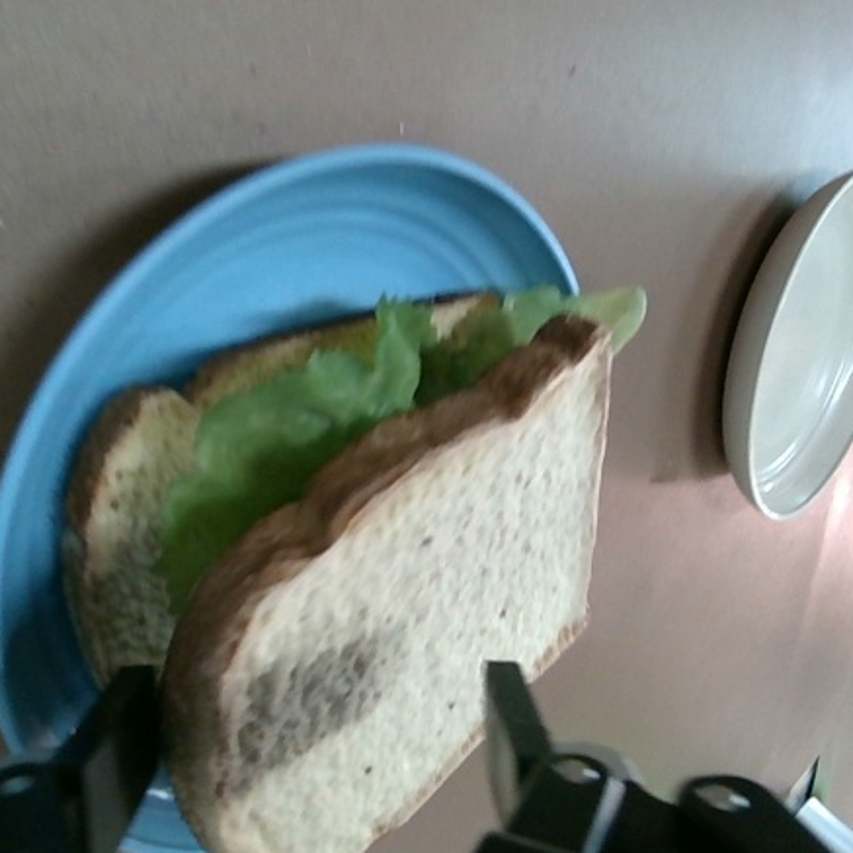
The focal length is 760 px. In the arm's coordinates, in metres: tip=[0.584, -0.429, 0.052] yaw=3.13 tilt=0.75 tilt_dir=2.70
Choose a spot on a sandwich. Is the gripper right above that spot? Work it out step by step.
Sandwich: pixel (315, 533)
Spot straight below the gripper: (323, 696)
Offset right in the picture ≈ 0.003 m
Offset up in the picture ≈ 0.039 m
Picture right, in the arm's axes = (cos(yaw), sin(yaw)) = (cos(3.13), sin(3.13)) = (-1.000, 0.012)
Picture up, in the arm's axes = (-sin(yaw), cos(yaw)) = (-0.012, -1.000)
Move = offset right × picture right + offset up × picture up = 0.003 × (-1.000, 0.012) + 0.039 × (-0.012, -1.000) = (-0.003, -0.039) m
Goal = tip + move = (0.584, -0.429) + (-0.003, -0.039) = (0.581, -0.468) m
Length of the move = √((-0.003)² + (-0.039)²) = 0.039 m
Lined up (within 0.02 m)? 0.039 ≥ 0.02, so no
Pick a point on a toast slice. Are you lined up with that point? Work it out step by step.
Toast slice: pixel (336, 637)
Spot straight below the gripper: (323, 696)
Offset right in the picture ≈ 0.003 m
Offset up in the picture ≈ 0.016 m
Picture right, in the arm's axes = (cos(yaw), sin(yaw)) = (cos(3.13), sin(3.13)) = (-1.000, 0.012)
Picture up, in the arm's axes = (-sin(yaw), cos(yaw)) = (-0.012, -1.000)
Move = offset right × picture right + offset up × picture up = 0.003 × (-1.000, 0.012) + 0.016 × (-0.012, -1.000) = (-0.003, -0.016) m
Goal = tip + move = (0.584, -0.429) + (-0.003, -0.016) = (0.581, -0.445) m
Length of the move = √((-0.003)² + (-0.016)²) = 0.016 m
Lined up (within 0.02 m)? 0.016 < 0.02, so yes
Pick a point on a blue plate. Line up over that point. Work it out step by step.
Blue plate: pixel (323, 235)
Spot straight below the gripper: (323, 696)
Offset right in the picture ≈ 0.045 m
Offset up in the picture ≈ 0.089 m
Picture right, in the arm's axes = (cos(yaw), sin(yaw)) = (cos(3.13), sin(3.13)) = (-1.000, 0.012)
Picture up, in the arm's axes = (-sin(yaw), cos(yaw)) = (-0.012, -1.000)
Move = offset right × picture right + offset up × picture up = 0.045 × (-1.000, 0.012) + 0.089 × (-0.012, -1.000) = (-0.046, -0.088) m
Goal = tip + move = (0.584, -0.429) + (-0.046, -0.088) = (0.538, -0.517) m
Length of the move = √((-0.046)² + (-0.088)²) = 0.099 m
Lined up already (within 0.02 m)? 0.099 ≥ 0.02, so no
